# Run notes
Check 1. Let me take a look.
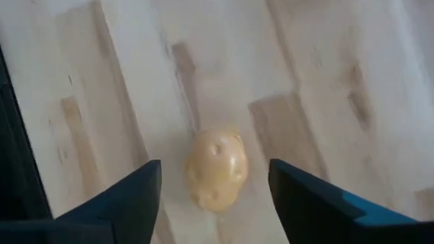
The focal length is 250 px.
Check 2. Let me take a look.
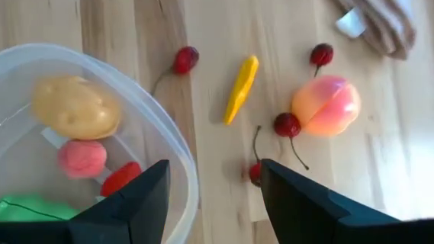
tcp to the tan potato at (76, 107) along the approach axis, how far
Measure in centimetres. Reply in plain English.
In the pointing direction, the distance still to close between the jaws and the tan potato at (76, 107) is 6.0 cm.
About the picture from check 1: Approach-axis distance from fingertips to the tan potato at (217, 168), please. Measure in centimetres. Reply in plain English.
Depth-wise, along the approach, the tan potato at (217, 168) lies in front of the fingers by 5.0 cm.
